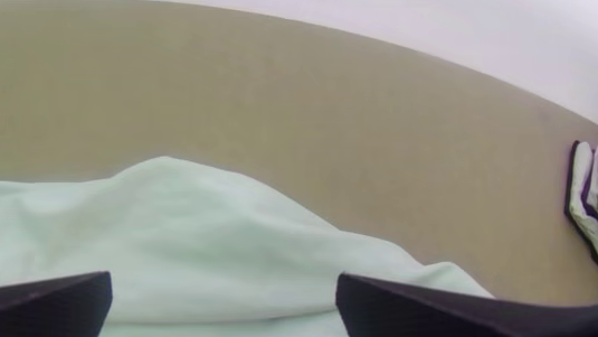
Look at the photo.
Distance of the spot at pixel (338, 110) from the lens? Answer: 42.1 cm
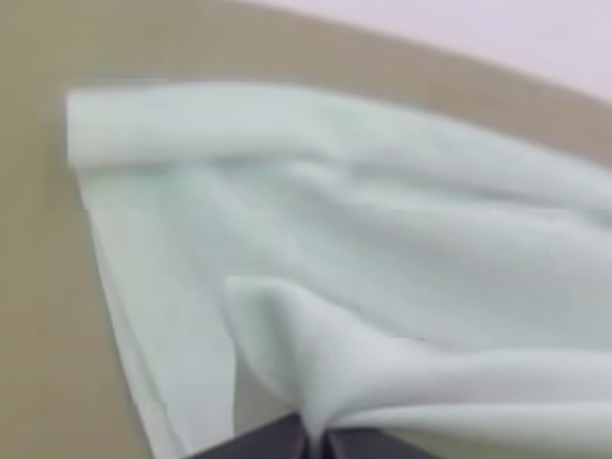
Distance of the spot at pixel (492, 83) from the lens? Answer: 38.7 cm
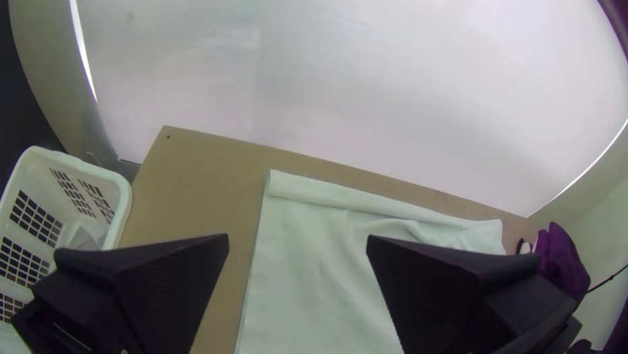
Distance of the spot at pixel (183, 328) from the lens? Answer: 6.0 cm
